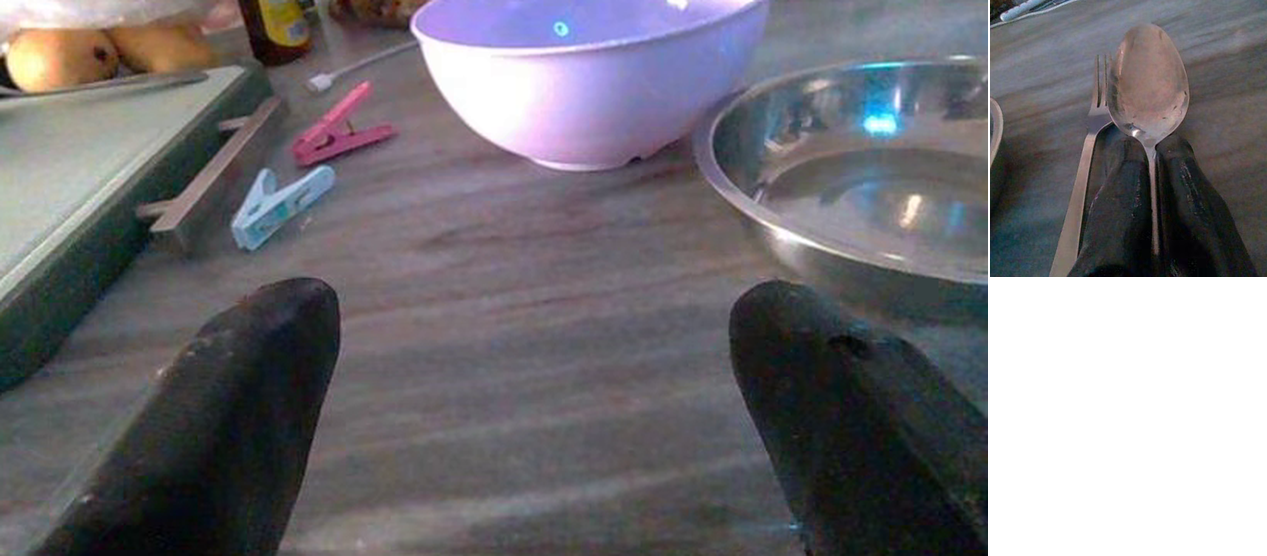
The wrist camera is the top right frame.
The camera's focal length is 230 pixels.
Measured from the camera, the spoon seen at (1148, 80) is 11.7 cm away.
Measured from the camera, the surface at (1223, 17) is 15.5 cm away.
Measured from the camera, the surface at (1115, 226) is 5.7 cm away.
